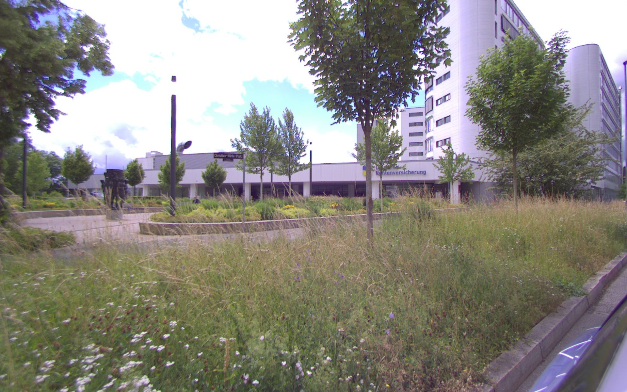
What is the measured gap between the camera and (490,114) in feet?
39.8

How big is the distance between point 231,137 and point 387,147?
9.84 m

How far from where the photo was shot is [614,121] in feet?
252

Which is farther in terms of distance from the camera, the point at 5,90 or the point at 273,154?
the point at 273,154

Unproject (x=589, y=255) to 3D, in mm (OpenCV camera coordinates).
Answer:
(5126, 1119, 5926)

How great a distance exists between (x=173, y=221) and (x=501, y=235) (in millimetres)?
10950

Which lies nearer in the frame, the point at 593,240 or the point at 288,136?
the point at 593,240

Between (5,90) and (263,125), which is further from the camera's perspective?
(263,125)

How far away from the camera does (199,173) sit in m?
51.4

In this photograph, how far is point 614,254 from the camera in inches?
283

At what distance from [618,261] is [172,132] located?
570 inches

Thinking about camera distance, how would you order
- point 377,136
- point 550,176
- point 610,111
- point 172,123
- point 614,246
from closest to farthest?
1. point 614,246
2. point 172,123
3. point 550,176
4. point 377,136
5. point 610,111

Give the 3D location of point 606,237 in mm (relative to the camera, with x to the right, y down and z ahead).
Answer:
(7223, 1056, 7875)

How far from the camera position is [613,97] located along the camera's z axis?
76.4m

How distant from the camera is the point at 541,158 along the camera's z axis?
702 inches

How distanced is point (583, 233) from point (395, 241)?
4021 mm

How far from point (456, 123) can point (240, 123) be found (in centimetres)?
3806

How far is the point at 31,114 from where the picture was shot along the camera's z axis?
1136 centimetres

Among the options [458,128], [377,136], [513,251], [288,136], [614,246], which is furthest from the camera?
[458,128]

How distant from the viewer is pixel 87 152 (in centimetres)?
3154

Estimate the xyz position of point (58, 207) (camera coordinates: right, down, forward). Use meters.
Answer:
(-19.14, 1.11, 24.73)

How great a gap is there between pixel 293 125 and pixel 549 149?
15.5m

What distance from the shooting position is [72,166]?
30443 millimetres
